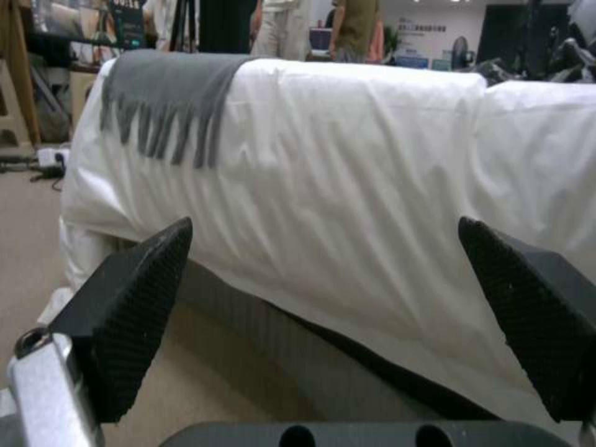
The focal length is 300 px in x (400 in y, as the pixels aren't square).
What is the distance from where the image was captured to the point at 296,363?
2.210 feet

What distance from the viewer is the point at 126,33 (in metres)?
1.888

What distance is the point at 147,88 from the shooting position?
2.093 feet

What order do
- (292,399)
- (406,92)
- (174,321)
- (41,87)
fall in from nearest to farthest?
(406,92)
(292,399)
(174,321)
(41,87)

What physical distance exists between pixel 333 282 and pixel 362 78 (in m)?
0.216

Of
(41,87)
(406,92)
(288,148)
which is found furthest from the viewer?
(41,87)

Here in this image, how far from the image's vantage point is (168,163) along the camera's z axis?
1.948ft

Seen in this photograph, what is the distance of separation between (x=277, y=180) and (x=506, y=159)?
0.295 meters

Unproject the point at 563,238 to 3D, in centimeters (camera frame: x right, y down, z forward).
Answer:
(26.1, 1.0, 29.8)

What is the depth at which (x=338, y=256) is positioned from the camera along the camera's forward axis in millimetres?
426

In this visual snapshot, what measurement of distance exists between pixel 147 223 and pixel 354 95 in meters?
0.502

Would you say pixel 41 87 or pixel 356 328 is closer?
pixel 356 328

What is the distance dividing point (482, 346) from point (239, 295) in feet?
1.854

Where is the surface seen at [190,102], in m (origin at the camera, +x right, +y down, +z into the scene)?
(-0.199, -0.168, 0.556)

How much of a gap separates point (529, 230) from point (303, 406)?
0.523 meters

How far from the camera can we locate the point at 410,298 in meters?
0.380

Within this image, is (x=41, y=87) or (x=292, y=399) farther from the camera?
(x=41, y=87)

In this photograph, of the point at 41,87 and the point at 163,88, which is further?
the point at 41,87

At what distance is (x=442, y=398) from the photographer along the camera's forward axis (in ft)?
1.436

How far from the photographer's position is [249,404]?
0.668 metres

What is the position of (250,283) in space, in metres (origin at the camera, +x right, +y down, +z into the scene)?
(-0.088, 0.079, 0.547)

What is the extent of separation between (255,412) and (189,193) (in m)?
0.374

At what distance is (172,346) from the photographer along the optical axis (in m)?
0.777
